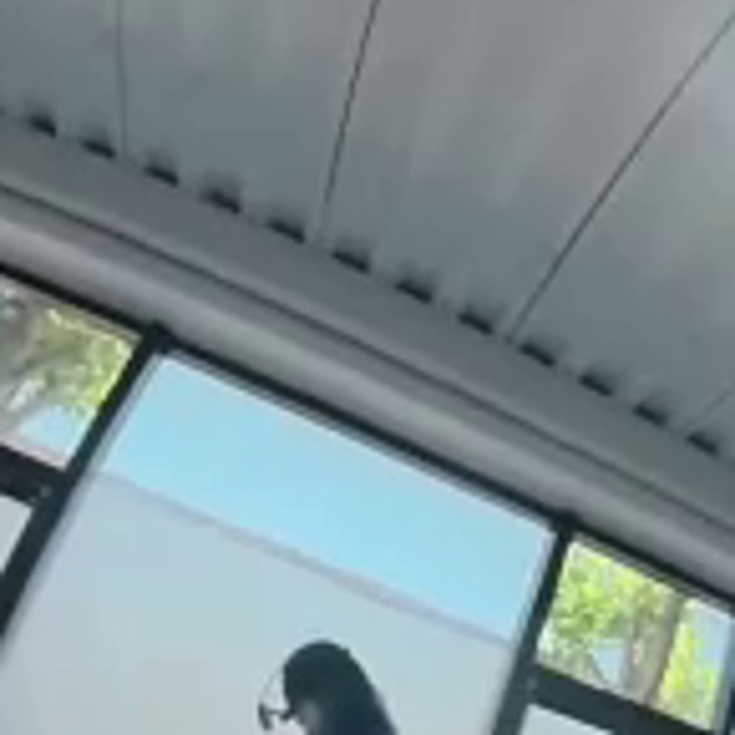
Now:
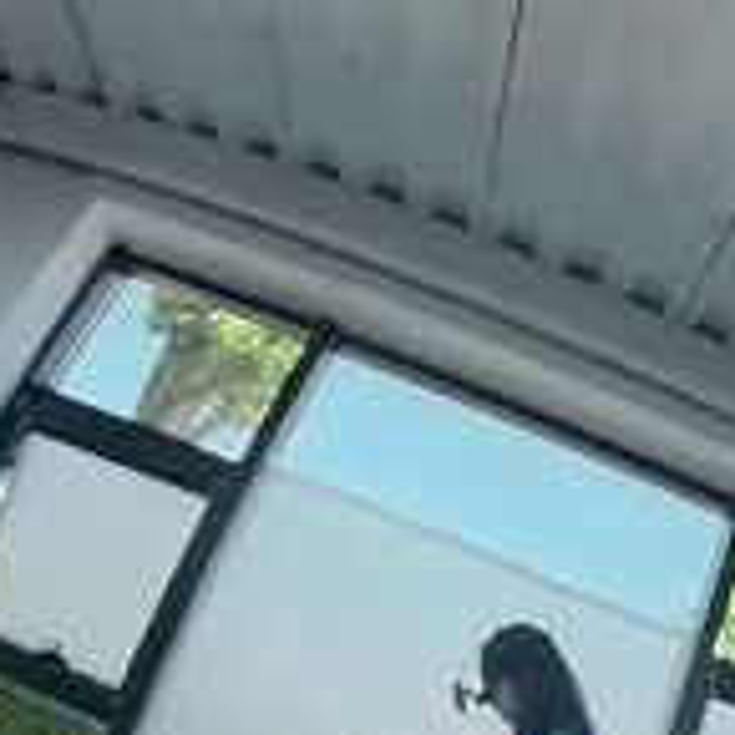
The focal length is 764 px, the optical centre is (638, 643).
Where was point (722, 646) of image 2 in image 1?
[544, 649]
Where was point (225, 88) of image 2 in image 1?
[68, 89]
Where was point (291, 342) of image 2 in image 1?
[118, 339]
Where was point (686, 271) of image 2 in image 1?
[516, 296]
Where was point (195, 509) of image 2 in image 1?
[19, 516]
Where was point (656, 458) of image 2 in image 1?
[479, 471]
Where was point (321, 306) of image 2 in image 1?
[154, 311]
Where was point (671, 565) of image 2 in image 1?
[493, 573]
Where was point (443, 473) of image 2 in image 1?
[270, 483]
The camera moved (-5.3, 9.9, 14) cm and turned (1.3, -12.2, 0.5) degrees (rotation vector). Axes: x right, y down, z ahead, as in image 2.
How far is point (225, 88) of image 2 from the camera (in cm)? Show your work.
In image 1: (68, 89)
Lens distortion: too large to triangulate
Depth: about 191.4 cm
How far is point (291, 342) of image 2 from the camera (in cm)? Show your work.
In image 1: (118, 339)
Lens distortion: too large to triangulate
Depth: about 253.7 cm
